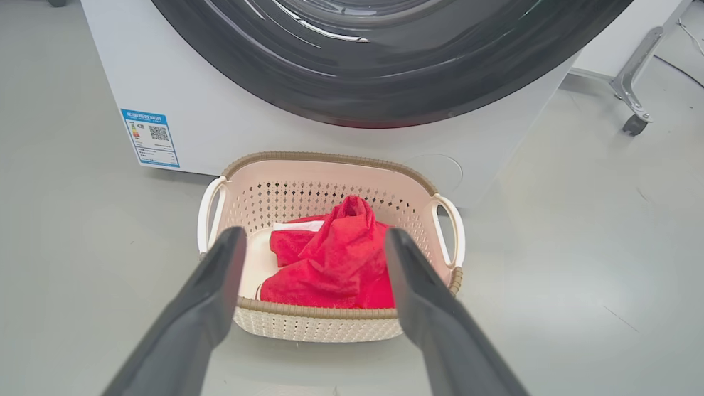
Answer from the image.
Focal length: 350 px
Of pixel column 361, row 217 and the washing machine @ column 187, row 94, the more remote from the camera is the washing machine @ column 187, row 94.
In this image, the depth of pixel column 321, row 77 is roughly 14.9 inches.
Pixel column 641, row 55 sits 38.4 inches from the camera.
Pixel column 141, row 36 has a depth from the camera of 15.0 inches.
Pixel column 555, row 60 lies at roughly 11.7 inches from the camera.
